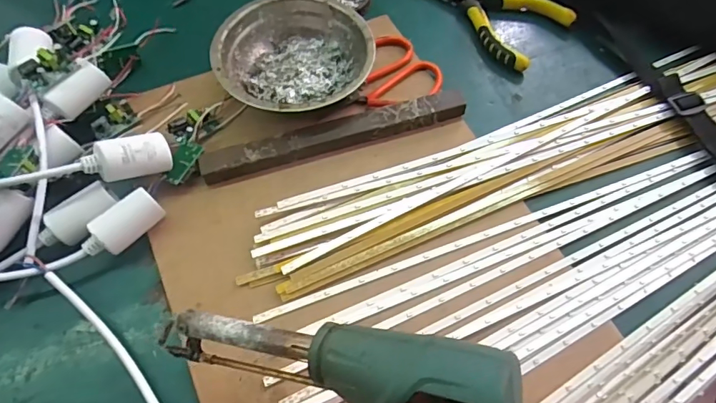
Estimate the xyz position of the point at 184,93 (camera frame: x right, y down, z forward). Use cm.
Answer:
(-14.6, -9.1, 40.6)

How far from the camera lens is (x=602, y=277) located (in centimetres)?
32.4

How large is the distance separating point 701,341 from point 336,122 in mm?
303

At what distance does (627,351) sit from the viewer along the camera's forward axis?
0.299m

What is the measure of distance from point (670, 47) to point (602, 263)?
252mm

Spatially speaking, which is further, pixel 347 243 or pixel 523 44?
pixel 523 44

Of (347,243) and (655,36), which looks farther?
(655,36)

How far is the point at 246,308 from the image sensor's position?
32.2 centimetres

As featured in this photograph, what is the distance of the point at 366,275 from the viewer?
0.329 m

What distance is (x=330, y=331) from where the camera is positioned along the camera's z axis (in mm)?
209

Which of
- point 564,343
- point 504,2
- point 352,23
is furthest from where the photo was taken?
point 504,2

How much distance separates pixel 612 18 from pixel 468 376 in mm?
429

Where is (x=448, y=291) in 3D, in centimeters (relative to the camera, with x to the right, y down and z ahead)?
(6.4, 6.4, 32.5)

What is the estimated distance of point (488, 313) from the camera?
1.028 ft

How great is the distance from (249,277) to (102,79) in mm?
197

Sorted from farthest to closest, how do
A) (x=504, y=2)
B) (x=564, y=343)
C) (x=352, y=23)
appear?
(x=504, y=2)
(x=352, y=23)
(x=564, y=343)

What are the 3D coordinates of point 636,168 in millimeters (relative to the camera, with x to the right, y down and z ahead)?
(230, -27, 368)

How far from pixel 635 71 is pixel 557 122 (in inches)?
4.05

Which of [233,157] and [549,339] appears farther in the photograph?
[233,157]

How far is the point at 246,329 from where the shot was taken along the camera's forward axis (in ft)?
0.757

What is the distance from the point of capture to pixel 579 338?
1.003ft

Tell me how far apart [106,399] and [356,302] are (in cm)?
16.2

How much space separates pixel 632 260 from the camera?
1.078 ft
